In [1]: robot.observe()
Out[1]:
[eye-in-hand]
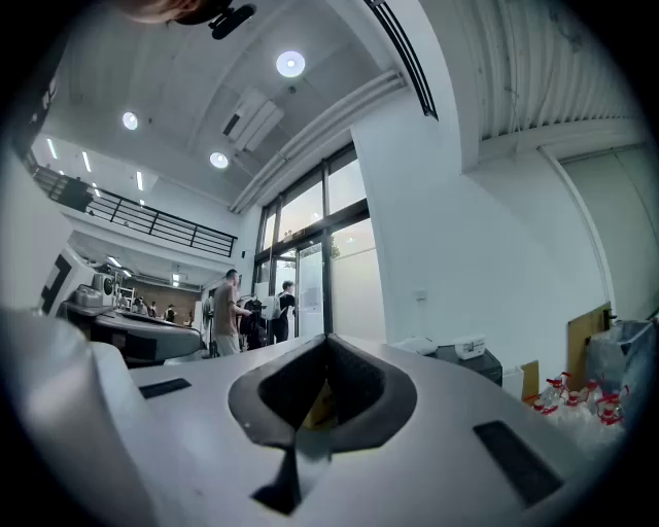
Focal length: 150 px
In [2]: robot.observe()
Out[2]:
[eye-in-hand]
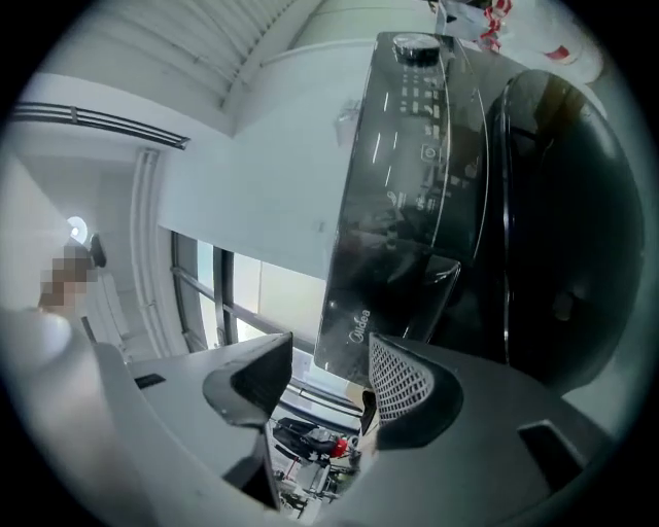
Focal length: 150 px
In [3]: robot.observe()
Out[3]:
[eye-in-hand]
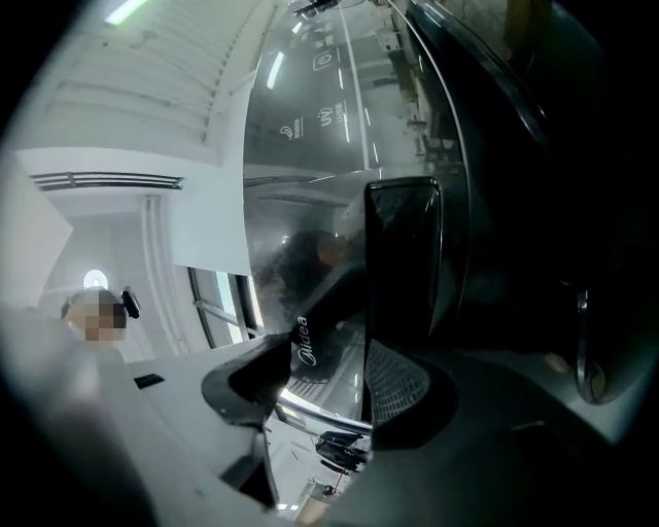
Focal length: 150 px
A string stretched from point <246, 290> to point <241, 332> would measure 0.7 meters.
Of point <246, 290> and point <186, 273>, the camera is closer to point <246, 290>.
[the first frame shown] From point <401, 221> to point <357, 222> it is 0.9 meters.
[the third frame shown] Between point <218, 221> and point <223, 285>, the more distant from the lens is point <223, 285>.
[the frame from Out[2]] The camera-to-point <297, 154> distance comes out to 1.1 meters.
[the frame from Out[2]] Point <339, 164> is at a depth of 1.0 meters.
